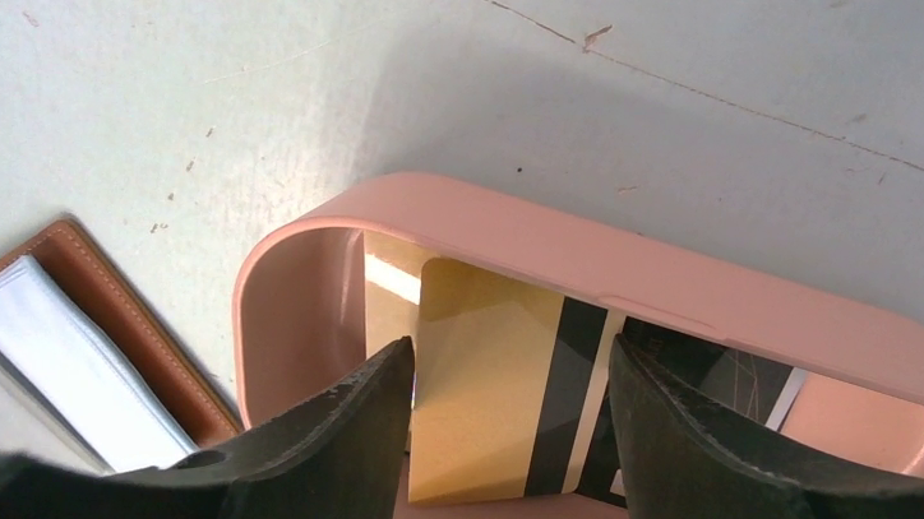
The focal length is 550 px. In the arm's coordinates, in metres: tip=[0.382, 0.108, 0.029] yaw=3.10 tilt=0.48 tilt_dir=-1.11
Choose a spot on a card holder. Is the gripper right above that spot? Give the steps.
Card holder: pixel (63, 246)
Going straight down, the gripper lands at: (510, 350)
Gap right in the picture ≈ -0.167 m
Gap up in the picture ≈ 0.007 m
Picture right, in the arm's axes = (cos(yaw), sin(yaw)) = (cos(3.10), sin(3.10)) = (-0.999, 0.042)
Picture up, in the arm's axes = (-sin(yaw), cos(yaw)) = (-0.042, -0.999)
Move = gap right × picture right + gap up × picture up = -0.167 × (-0.999, 0.042) + 0.007 × (-0.042, -0.999) = (0.167, -0.014) m
New position = tip + move = (0.382, 0.108) + (0.167, -0.014) = (0.549, 0.094) m
Length of the move = √(0.167² + (-0.014)²) = 0.168 m
Lined up (within 0.02 m)? 0.168 ≥ 0.02, so no
